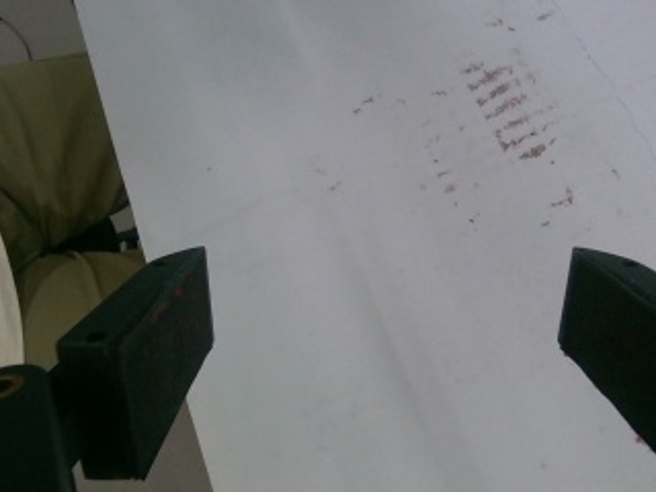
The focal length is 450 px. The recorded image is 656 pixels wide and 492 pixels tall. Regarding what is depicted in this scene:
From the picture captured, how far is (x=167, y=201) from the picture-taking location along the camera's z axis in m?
0.280

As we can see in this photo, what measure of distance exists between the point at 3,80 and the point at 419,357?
44.9cm

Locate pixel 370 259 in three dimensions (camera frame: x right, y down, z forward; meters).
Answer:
(0.024, 0.008, 0.256)

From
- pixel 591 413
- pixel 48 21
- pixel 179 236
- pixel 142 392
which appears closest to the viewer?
pixel 142 392

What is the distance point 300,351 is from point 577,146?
0.200 meters

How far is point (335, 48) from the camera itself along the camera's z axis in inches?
11.43

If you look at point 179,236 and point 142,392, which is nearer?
point 142,392

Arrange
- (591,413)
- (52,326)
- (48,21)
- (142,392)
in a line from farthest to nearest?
(48,21) → (52,326) → (591,413) → (142,392)

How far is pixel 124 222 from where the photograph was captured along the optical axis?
1.581 feet

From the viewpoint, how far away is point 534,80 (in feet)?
0.883

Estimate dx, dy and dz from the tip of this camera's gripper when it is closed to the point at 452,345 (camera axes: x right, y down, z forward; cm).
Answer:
(5.5, 4.8, 12.8)

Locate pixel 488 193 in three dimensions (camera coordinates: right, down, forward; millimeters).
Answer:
(94, -31, 256)

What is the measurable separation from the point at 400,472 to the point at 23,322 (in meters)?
0.302

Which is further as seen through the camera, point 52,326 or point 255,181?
point 52,326

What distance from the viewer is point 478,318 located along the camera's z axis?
0.791 feet

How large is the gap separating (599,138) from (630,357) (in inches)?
8.82

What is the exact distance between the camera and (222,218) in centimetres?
27.3

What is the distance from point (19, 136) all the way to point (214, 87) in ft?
0.747

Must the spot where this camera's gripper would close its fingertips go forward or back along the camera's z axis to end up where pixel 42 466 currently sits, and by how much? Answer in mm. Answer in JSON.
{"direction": "back", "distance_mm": 62}

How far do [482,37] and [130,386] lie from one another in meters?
0.292

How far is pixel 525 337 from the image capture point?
0.775ft

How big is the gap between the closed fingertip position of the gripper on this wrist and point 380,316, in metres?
0.141

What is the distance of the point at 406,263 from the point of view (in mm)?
253

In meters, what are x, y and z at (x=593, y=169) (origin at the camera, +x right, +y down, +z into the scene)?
(0.155, -0.045, 0.253)

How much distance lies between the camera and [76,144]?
421 mm

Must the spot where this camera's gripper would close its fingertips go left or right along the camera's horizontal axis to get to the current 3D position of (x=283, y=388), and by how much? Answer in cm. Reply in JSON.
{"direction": "left", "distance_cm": 3.7}

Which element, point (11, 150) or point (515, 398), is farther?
point (11, 150)
